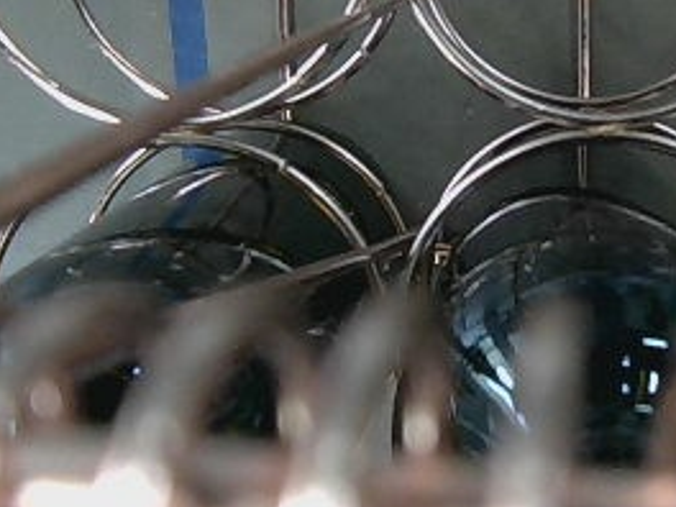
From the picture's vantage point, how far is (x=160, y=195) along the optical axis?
0.25 meters

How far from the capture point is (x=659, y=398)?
173mm

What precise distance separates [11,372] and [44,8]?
0.885ft

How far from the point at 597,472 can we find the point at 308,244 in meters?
0.13

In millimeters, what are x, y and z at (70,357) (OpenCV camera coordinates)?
(-27, 10, 128)

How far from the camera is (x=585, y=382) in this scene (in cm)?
17.7

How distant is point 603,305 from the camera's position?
184 mm

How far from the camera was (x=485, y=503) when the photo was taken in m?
0.08

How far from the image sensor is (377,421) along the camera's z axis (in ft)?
0.48

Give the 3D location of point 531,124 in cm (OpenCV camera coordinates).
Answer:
(5.5, -3.7, 33.9)

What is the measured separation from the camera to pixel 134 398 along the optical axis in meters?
0.12

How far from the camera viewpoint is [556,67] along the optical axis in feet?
1.12

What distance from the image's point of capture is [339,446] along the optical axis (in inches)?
3.46

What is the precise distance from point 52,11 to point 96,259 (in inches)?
6.89

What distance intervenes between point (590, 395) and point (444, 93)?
0.19 m

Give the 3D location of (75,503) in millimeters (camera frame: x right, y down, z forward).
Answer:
(-19, 18, 91)
